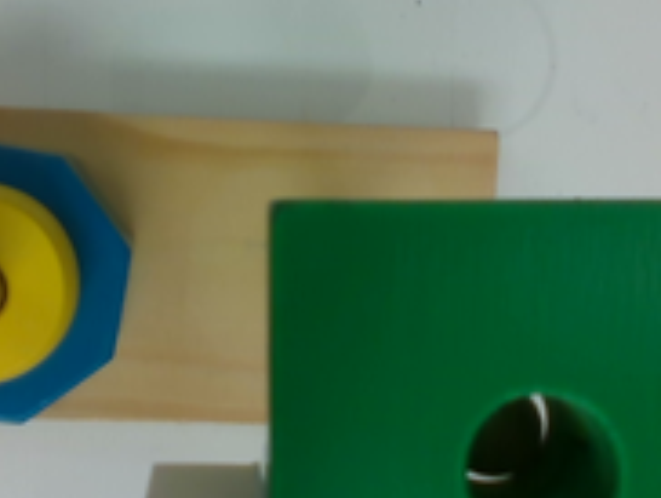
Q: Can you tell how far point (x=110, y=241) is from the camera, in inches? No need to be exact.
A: roughly 11 inches
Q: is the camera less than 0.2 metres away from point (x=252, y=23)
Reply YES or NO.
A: NO
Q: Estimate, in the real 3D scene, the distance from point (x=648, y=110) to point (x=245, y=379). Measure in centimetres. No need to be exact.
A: roughly 14 centimetres
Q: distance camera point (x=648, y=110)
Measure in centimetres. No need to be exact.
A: roughly 34 centimetres
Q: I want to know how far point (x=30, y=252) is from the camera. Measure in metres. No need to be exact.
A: roughly 0.26 metres
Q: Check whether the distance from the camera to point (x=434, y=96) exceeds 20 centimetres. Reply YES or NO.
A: YES
